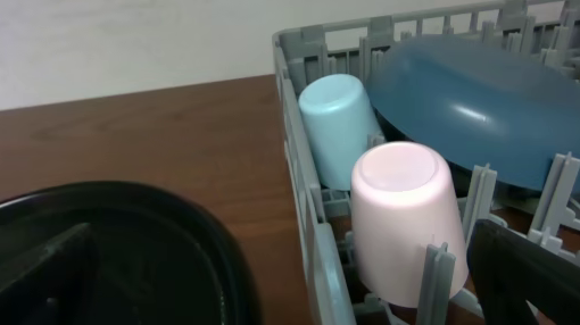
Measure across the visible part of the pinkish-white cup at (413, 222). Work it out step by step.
Actual size: about 6.1 cm
Endpoints: (353, 234), (458, 214)
Apparent size = sqrt((458 - 353)^2 + (234 - 214)^2) = 107 px
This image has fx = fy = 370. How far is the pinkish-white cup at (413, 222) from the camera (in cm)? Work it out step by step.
Distance from the camera = focal length * actual size / apparent size = 370 * 6.1 / 107 = 21.1 cm
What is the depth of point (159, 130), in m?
0.510
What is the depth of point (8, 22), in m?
0.556
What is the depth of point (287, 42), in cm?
50.0
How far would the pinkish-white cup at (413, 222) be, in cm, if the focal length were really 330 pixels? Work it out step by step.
Distance from the camera = focal length * actual size / apparent size = 330 * 6.1 / 107 = 18.8 cm
